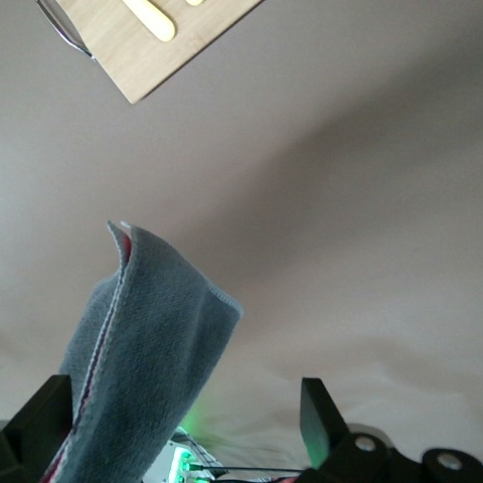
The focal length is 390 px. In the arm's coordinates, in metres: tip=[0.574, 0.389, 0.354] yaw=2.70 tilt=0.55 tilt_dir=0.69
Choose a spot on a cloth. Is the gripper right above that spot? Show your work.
Cloth: at (149, 341)
Going straight down, the gripper lands at: (213, 318)
Offset right in the image: about -0.021 m
Offset up in the image: about 0.011 m, after correcting for the viewing angle (in raw pixels, the point is below the landing spot)
Image right, in the arm's axes = (cos(yaw), sin(yaw)) = (cos(2.70), sin(2.70)) = (-0.904, 0.427)
Image up, in the arm's axes = (-sin(yaw), cos(yaw)) = (-0.427, -0.904)
Move = offset right * image right + offset up * image up = -0.021 * (-0.904, 0.427) + 0.011 * (-0.427, -0.904) = (0.014, -0.019) m
Goal = tip + move = (0.574, 0.389) + (0.014, -0.019) = (0.588, 0.370) m
Length of the move = sqrt(0.014^2 + (-0.019)^2) = 0.024 m
Lined up (within 0.02 m)? 0.024 >= 0.02, so no
